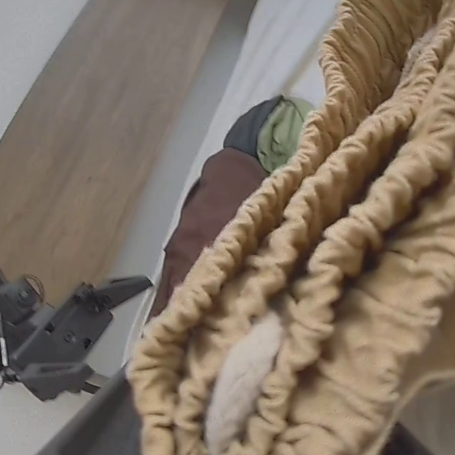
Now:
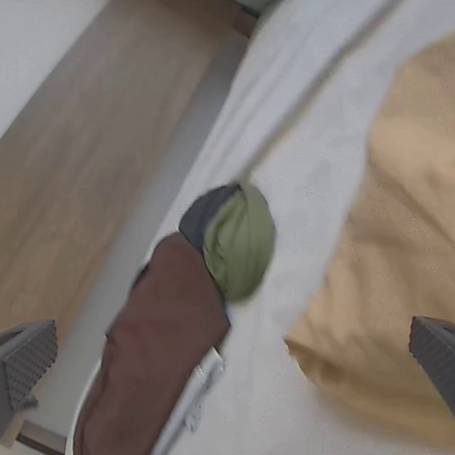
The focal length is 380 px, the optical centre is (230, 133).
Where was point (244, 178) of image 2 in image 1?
[285, 91]
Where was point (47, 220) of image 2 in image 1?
[82, 165]
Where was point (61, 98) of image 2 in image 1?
[85, 49]
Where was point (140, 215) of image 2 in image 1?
[170, 155]
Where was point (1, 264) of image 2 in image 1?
[40, 211]
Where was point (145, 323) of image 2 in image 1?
[208, 226]
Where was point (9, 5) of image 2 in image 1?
out of view
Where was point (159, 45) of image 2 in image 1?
out of view
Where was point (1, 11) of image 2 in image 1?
out of view
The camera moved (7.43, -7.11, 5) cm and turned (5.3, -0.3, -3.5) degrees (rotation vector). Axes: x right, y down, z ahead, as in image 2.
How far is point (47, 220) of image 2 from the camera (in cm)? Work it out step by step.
Same point in image 1: (82, 165)
Lens distortion: too large to triangulate
Estimated depth ≈ 87.6 cm
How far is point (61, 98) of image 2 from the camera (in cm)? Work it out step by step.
Same point in image 1: (85, 49)
Lens distortion: too large to triangulate
Estimated depth ≈ 100.2 cm
